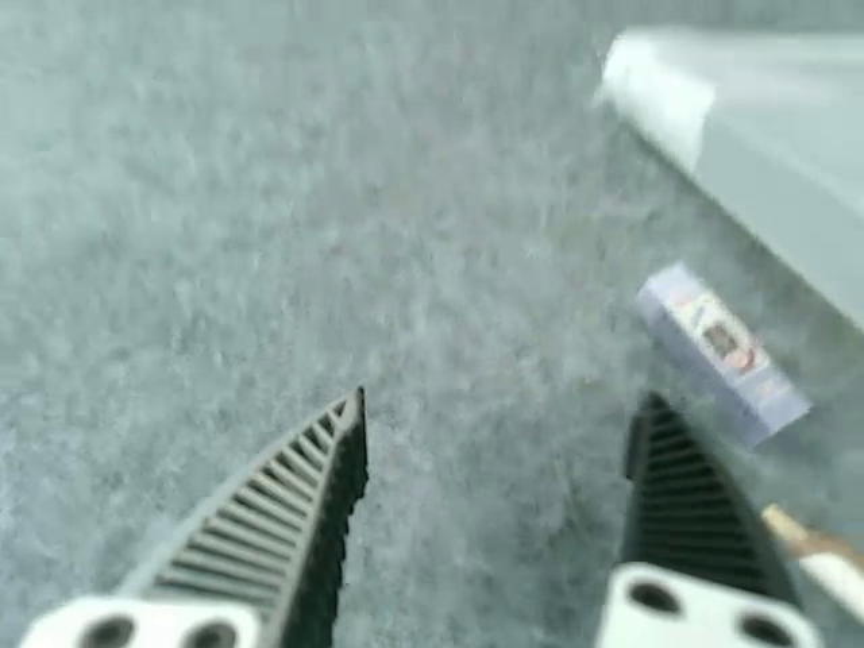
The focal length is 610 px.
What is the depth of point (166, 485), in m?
0.19
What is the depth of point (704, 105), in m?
0.23
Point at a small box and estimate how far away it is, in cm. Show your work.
Position in the image: (682, 311)
Edges: (653, 275), (782, 428)
Apparent size = √((782 - 653)² + (428 - 275)²) = 200 px
Physical size ≈ 5.6 cm
Distance = focal length × physical size / apparent size = 610 × 5.6 / 200 = 17.1 cm
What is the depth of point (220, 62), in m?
0.27
